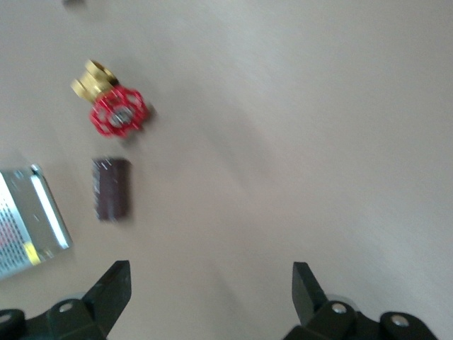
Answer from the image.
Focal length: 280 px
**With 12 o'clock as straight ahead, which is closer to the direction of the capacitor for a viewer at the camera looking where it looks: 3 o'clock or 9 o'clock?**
9 o'clock

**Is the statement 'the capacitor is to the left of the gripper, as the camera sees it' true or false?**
True

